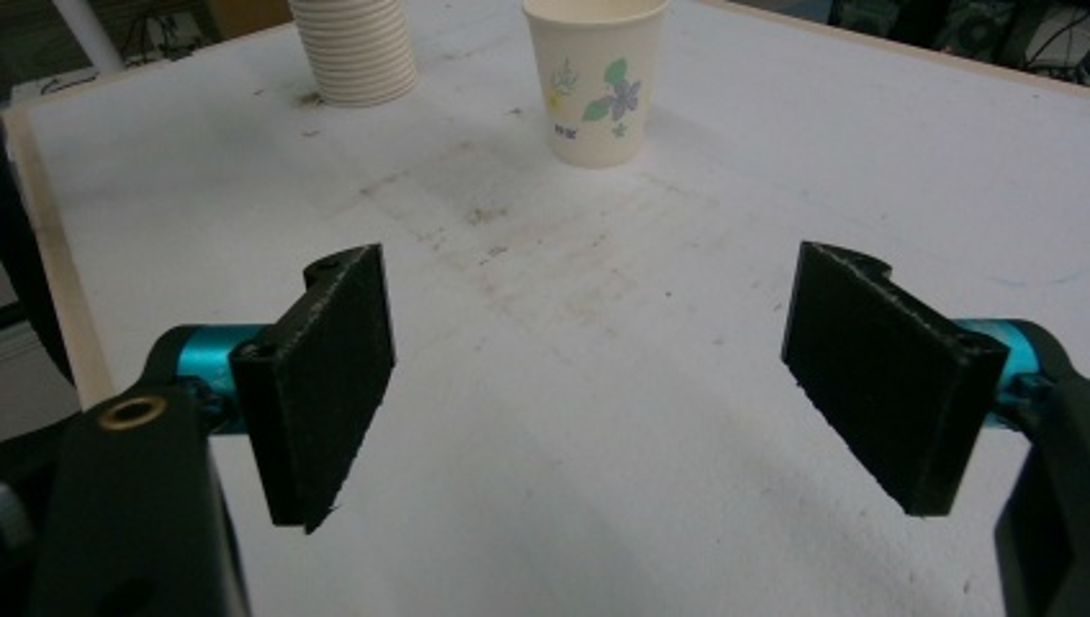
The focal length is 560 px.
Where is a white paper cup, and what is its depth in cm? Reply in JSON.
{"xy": [595, 34], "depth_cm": 25.7}
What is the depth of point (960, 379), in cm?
7.0
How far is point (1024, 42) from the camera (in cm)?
137.9
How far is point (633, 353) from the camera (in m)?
0.217
